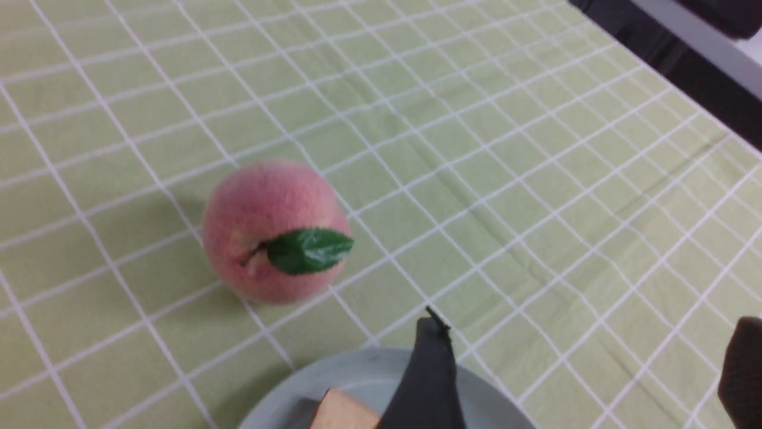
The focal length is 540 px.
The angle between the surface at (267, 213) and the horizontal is 40 deg.
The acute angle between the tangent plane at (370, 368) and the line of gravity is 52 deg.
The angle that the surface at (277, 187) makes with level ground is 14 deg.
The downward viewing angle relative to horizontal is 50 deg.
